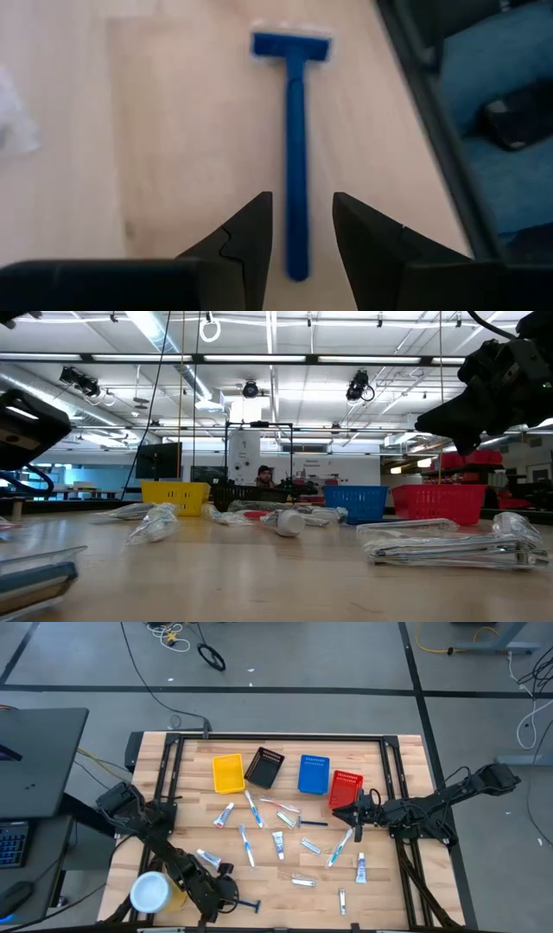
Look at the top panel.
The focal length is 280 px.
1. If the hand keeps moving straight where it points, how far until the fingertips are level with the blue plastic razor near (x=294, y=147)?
approximately 25 mm
